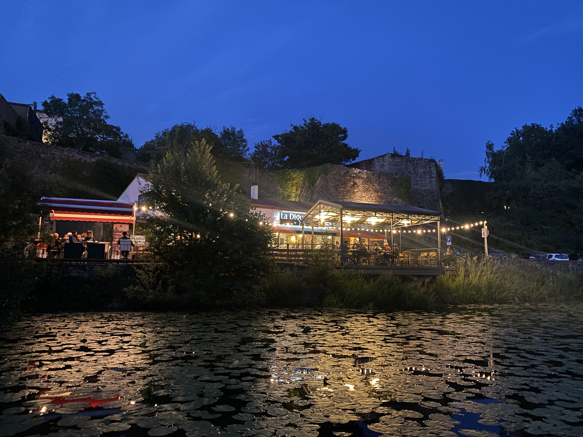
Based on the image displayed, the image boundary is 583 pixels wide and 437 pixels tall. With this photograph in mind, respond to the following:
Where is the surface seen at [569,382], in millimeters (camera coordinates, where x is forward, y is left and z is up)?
(4051, -2556, -1512)

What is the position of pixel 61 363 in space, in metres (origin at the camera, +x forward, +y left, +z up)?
(4.70, 2.46, -1.55)

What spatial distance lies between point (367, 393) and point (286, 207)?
2063 centimetres

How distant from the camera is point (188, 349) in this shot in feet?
18.4

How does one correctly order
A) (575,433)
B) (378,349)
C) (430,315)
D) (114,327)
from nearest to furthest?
1. (575,433)
2. (378,349)
3. (114,327)
4. (430,315)

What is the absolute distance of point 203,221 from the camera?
12.3m

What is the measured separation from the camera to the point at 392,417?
3088mm

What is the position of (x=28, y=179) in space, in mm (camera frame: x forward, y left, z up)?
(9609, 5736, 847)

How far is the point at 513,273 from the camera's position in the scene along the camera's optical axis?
1582 centimetres

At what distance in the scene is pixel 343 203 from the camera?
49.8ft

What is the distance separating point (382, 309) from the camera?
11930 mm

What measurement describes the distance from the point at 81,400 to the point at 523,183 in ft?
123

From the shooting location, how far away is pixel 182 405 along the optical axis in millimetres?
3287

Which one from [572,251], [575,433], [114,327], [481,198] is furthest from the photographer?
[481,198]

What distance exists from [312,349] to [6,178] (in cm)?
718

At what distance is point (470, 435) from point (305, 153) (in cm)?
3659

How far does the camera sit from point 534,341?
6484mm

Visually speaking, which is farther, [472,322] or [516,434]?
[472,322]

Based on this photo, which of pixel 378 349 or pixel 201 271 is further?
pixel 201 271

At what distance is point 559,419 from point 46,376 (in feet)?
14.2

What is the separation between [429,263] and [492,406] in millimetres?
12184

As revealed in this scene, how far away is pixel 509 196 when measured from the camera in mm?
36312
